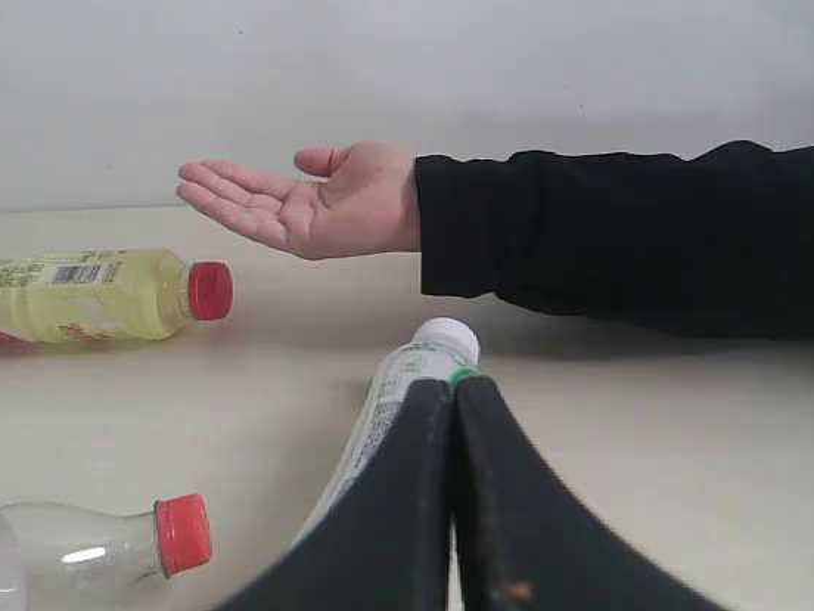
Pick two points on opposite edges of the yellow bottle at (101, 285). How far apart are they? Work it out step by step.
Physical size ≈ 5.9 cm
Endpoints: (101, 251), (103, 338)
Size in pixels = √((103 − 101)² + (338 − 251)²) = 87 px
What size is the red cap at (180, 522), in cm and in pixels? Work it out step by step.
Physical size ≈ 2.8 cm
Endpoints: (176, 497), (190, 568)
Size in pixels = √((190 − 176)² + (568 − 497)²) = 72 px
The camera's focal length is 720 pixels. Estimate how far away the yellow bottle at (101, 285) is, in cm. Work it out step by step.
Distance = focal length × physical size / size in pixels = 720 × 5.9 / 87 = 48.8 cm
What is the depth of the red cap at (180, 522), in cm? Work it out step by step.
Distance = focal length × physical size / size in pixels = 720 × 2.8 / 72 = 28.0 cm
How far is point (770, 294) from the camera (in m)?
0.41
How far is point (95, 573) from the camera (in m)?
0.29
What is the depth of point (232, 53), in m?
0.65
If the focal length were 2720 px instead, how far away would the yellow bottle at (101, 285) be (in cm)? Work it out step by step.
Distance = focal length × physical size / size in pixels = 2720 × 5.9 / 87 = 184.5 cm
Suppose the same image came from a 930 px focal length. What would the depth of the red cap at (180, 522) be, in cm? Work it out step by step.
Distance = focal length × physical size / size in pixels = 930 × 2.8 / 72 = 36.2 cm
